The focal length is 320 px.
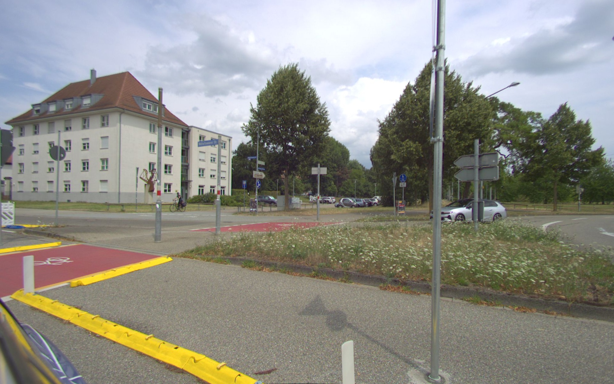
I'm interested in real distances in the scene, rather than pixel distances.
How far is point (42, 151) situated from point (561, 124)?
6594 centimetres

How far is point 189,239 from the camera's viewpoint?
9916 millimetres

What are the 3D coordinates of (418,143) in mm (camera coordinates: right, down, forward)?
(8012, -3197, 21978)

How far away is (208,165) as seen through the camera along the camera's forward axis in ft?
181

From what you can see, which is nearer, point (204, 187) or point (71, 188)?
point (71, 188)

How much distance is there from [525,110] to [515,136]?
17.5 ft

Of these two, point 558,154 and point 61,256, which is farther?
point 558,154

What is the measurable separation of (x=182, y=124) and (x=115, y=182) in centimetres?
1379

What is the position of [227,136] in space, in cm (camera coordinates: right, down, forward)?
(-1402, -995, 5988)

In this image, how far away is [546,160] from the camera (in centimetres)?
3265

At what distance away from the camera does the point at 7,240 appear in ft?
30.8

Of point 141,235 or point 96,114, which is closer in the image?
point 141,235

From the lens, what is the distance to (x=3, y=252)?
743 cm

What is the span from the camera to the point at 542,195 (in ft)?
236

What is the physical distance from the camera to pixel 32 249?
7956mm

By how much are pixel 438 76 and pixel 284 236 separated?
23.3 ft

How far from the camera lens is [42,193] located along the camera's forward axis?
45.7m

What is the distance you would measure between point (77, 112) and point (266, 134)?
102ft

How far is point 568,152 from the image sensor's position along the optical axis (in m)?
30.9

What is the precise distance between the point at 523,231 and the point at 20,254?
45.4ft

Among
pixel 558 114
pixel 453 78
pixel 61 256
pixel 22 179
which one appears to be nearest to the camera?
pixel 453 78

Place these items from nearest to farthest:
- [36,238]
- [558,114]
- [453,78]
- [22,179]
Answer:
[453,78] < [36,238] < [558,114] < [22,179]

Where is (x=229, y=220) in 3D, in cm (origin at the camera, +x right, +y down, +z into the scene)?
(-436, 175, 1910)
